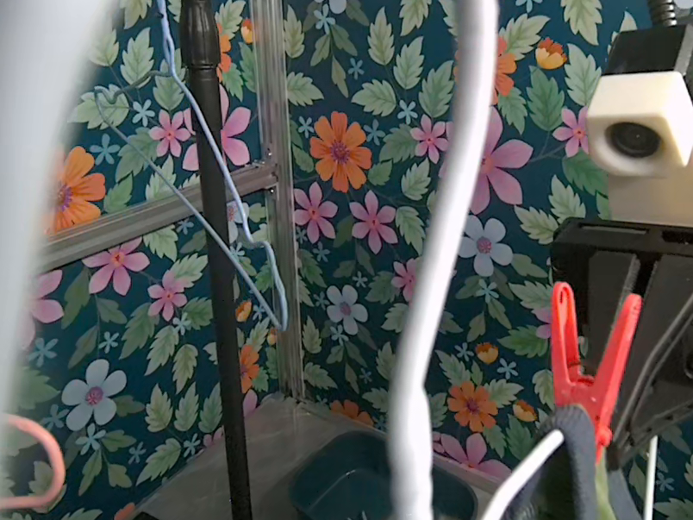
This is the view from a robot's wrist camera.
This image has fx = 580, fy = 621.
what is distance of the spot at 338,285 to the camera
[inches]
Somewhere near 40.0 inches.
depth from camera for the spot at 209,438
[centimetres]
Around 103.1 centimetres.
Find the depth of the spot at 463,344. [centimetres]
Roughly 90.4 centimetres.
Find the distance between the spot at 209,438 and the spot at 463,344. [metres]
roughly 0.453 metres
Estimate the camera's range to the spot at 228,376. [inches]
It's roughly 24.3 inches from the lens.
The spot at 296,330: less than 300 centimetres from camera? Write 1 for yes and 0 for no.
1
